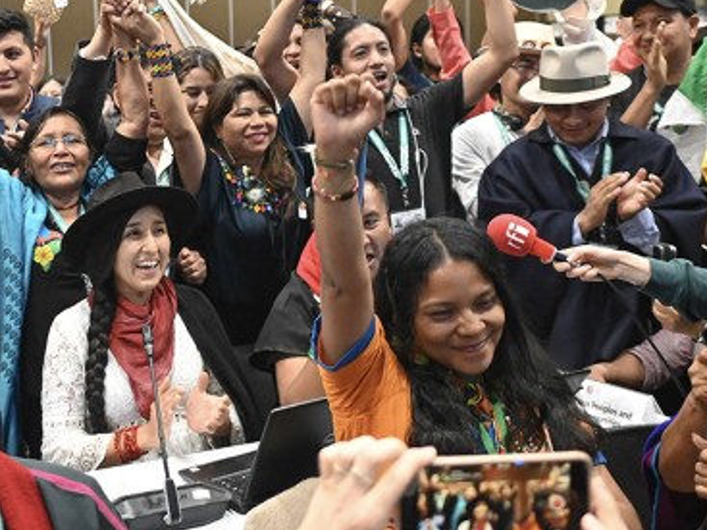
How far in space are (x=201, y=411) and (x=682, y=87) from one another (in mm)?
2617

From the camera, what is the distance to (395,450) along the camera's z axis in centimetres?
103

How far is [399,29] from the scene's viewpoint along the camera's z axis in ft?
20.1

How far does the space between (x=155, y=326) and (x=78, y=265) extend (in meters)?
0.27

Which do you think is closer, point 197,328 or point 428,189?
point 197,328

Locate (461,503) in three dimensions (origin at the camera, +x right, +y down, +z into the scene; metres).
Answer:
(0.11, 0.23, 1.08)

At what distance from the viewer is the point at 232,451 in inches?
117

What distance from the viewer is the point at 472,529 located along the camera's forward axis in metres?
1.09

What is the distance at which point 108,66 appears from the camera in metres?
4.15

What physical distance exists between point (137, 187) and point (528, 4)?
1256mm

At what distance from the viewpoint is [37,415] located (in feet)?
11.0

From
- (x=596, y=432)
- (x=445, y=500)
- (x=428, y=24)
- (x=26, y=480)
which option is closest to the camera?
(x=445, y=500)

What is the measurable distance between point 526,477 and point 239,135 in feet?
9.72

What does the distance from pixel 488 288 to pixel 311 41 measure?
6.75 ft

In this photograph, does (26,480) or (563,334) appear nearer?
(26,480)

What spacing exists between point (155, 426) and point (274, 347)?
15.4 inches

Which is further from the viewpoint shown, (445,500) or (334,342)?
(334,342)

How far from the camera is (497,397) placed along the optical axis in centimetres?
226

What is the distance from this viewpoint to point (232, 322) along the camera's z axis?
3.91m

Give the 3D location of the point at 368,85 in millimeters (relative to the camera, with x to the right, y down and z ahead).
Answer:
(26, -303, 1900)

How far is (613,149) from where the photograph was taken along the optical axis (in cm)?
367

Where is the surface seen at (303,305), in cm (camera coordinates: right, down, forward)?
(-14, 11, 309)

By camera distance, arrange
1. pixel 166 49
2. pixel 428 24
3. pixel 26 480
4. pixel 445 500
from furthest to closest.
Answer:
pixel 428 24 > pixel 166 49 > pixel 26 480 > pixel 445 500
